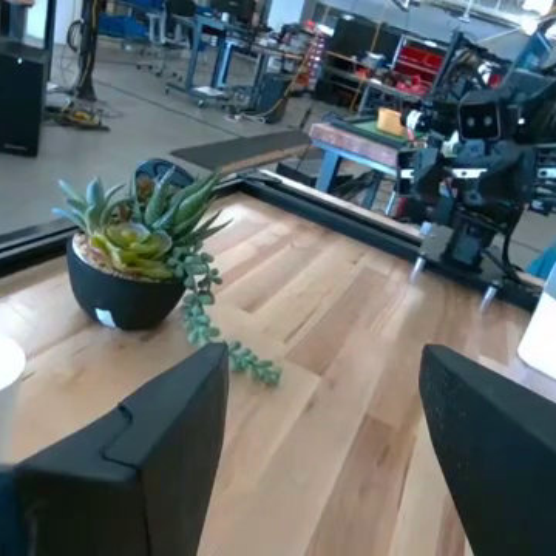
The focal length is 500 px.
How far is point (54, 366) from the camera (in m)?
0.350
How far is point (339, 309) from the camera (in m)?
0.552
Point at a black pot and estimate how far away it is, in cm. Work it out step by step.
Location: (127, 303)
Edges: (70, 276), (167, 313)
Size in the image = sqrt((167 - 70)^2 + (313 - 276)^2) = 104 px
Physical size: about 7.8 cm
Depth = focal length * physical size / size in the image = 500 * 7.8 / 104 = 37.5 cm
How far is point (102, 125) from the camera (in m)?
4.345
